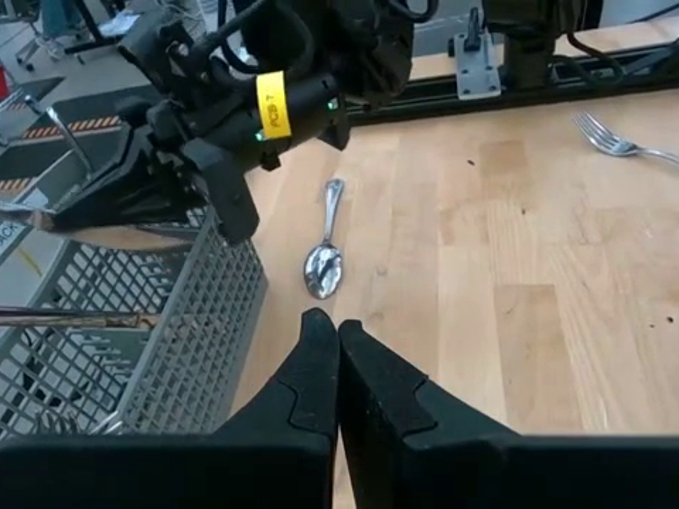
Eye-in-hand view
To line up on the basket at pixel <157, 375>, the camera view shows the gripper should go down.
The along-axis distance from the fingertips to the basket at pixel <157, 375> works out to 14.6 centimeters.
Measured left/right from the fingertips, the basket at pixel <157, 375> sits 10.0 centimeters to the left.
